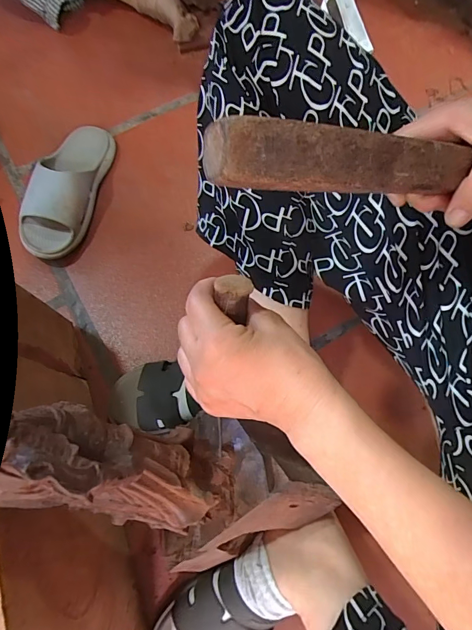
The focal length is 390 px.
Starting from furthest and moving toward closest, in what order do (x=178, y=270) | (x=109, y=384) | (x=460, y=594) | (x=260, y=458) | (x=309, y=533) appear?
(x=178, y=270), (x=109, y=384), (x=309, y=533), (x=260, y=458), (x=460, y=594)

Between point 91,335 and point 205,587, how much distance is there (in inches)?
13.74

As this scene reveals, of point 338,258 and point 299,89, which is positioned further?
point 338,258

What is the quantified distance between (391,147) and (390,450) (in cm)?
18.1

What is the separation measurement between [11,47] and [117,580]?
91.5 cm

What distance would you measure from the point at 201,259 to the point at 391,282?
1.029 feet

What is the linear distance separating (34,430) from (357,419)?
199mm

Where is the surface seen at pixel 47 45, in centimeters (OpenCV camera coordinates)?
(-36.7, -52.5, 75.7)

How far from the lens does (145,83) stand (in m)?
0.768

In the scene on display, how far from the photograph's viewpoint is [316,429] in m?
0.237

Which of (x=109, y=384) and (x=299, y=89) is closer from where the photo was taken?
(x=299, y=89)

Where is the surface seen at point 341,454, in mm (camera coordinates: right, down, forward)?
(63, 83, 231)

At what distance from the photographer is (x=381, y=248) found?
356mm

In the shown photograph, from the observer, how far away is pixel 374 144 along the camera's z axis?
22.7cm

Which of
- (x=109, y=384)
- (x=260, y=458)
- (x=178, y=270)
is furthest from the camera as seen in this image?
(x=178, y=270)

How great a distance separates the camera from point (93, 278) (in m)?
0.594

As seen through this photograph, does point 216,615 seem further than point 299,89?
Yes

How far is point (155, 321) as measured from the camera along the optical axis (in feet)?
1.877

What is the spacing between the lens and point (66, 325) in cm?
52.5

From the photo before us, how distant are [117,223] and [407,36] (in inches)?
28.60

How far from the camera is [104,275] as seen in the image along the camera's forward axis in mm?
596

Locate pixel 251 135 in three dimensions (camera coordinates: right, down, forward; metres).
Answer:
(0.008, -0.091, 0.196)

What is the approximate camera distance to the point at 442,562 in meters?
0.200
